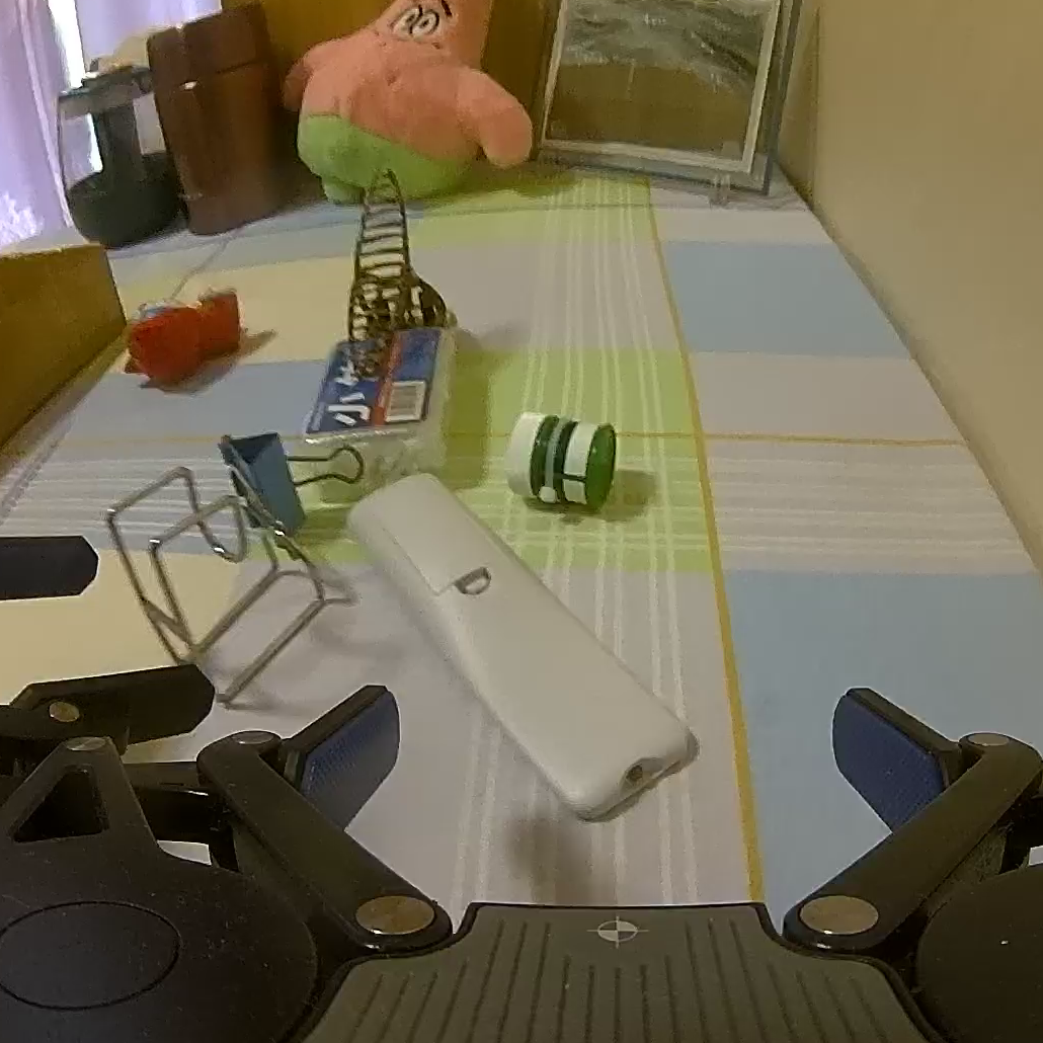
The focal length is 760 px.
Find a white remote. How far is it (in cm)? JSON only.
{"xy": [517, 636], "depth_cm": 21.6}
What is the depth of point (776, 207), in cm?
52.0
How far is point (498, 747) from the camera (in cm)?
20.3
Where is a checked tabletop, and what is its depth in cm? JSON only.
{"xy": [821, 525], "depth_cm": 26.7}
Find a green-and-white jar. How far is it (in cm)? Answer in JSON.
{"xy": [563, 459], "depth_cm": 26.0}
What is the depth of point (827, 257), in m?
0.448
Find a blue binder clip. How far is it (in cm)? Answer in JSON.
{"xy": [264, 479], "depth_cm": 25.0}
